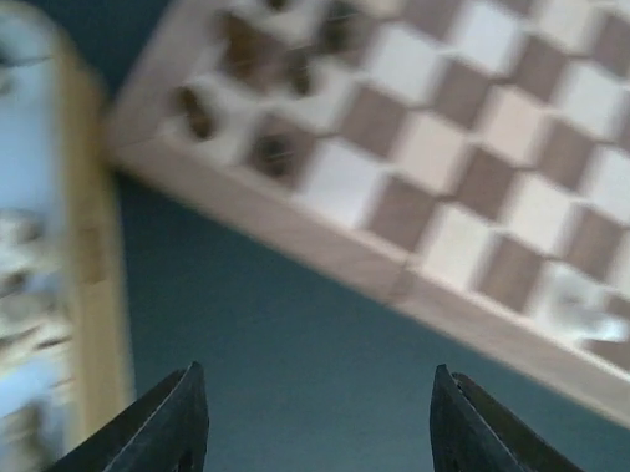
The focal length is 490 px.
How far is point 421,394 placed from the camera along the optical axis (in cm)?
23.6

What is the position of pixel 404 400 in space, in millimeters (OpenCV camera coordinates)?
(43, 79, 235)

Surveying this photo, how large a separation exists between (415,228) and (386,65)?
74 millimetres

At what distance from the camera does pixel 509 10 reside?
22.4cm

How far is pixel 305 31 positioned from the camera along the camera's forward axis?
0.700 feet

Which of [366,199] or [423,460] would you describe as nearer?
[366,199]

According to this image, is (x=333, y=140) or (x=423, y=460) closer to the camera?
(x=333, y=140)

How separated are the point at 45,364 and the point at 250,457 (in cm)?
9.9

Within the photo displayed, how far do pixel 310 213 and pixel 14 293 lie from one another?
130mm

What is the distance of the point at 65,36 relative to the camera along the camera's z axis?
8.92 inches

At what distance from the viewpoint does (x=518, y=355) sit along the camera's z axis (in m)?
0.216

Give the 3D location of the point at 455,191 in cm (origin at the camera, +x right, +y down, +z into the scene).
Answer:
(6.2, -2.0, 21.7)

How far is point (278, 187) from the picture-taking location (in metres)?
0.209

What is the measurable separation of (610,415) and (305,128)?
189 mm

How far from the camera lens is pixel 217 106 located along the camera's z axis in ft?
0.683

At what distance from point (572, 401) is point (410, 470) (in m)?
0.089

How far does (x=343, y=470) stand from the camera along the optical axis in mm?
231

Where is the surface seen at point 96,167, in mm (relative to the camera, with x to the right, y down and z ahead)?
(-91, -29, 204)

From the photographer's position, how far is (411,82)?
21.7 centimetres

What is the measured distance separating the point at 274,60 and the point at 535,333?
16.7 centimetres
